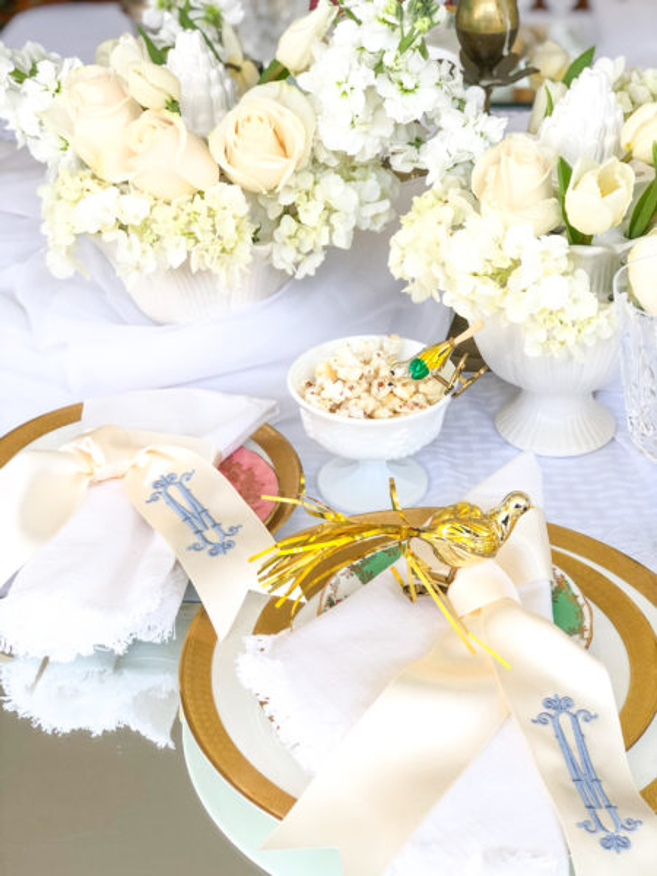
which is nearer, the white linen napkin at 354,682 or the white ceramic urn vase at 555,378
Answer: The white linen napkin
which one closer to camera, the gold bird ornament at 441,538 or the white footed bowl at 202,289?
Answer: The gold bird ornament
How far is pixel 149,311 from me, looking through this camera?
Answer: 1.49 metres
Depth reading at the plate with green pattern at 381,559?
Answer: 1.14 metres
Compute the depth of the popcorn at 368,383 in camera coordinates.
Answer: 1.26 metres
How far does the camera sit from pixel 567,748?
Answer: 0.96 metres
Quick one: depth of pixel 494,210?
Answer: 1.21 metres
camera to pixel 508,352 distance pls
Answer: 1.32 metres
